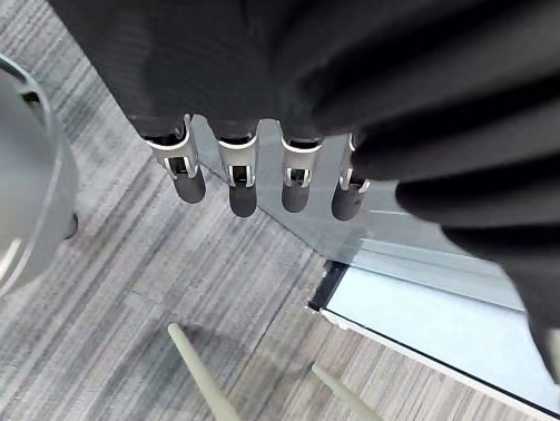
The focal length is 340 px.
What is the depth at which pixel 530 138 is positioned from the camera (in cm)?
5.3

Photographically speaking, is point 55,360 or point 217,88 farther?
point 55,360

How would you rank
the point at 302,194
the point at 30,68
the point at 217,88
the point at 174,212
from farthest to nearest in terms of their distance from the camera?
the point at 174,212, the point at 30,68, the point at 302,194, the point at 217,88

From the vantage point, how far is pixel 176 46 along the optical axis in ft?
0.253

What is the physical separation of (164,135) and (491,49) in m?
0.101

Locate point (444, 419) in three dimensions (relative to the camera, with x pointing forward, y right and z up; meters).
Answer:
(1.247, 0.651, -0.825)

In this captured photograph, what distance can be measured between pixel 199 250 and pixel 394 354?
723 millimetres

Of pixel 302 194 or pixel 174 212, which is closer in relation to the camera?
pixel 302 194

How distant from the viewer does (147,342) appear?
0.629 meters

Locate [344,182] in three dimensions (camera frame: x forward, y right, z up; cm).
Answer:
(14.8, 2.8, 1.2)

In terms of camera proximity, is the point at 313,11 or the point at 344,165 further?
the point at 344,165

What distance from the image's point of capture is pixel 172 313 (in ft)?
2.103

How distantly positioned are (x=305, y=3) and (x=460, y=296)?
64.1cm

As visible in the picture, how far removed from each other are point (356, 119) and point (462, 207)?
1.11 inches

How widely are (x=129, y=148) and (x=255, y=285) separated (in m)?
0.354

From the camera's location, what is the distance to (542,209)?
58 millimetres

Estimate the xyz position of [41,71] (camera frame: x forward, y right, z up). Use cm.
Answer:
(50.0, -32.7, 18.9)

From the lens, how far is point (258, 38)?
7.0 cm

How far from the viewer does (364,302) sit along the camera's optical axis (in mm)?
705

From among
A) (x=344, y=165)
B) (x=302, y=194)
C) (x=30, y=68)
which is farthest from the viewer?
(x=30, y=68)

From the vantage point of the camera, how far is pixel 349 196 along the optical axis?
0.158 m

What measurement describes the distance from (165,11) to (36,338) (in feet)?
2.127

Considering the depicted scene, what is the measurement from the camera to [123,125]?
1.831 feet
